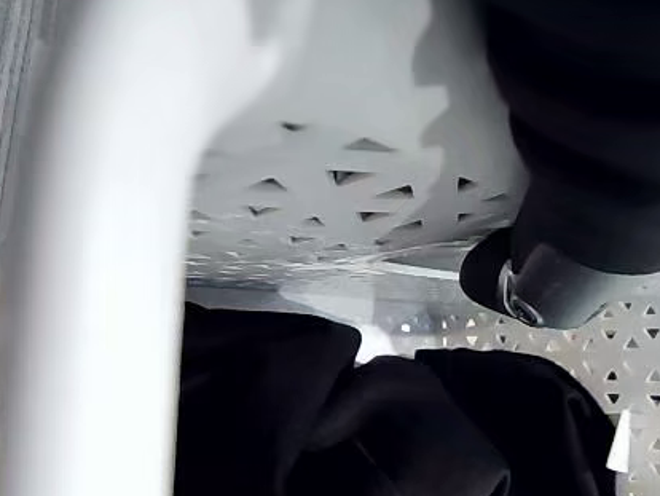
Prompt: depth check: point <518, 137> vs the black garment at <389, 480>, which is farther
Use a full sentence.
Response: Of point <518, 137> and the black garment at <389, 480>, the camera is farther from the black garment at <389, 480>.

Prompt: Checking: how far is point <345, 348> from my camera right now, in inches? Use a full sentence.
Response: In this image, the depth of point <345, 348> is roughly 5.3 in.

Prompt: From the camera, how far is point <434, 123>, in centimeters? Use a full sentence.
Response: The estimated depth of point <434, 123> from the camera is 7.5 cm.

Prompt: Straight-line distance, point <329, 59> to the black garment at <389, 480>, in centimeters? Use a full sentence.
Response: Going straight from point <329, 59> to the black garment at <389, 480> covers 9.7 cm.

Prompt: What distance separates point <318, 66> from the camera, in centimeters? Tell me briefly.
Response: From the lens, point <318, 66> is about 6.4 cm away.

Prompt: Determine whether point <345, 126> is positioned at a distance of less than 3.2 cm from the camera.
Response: nope

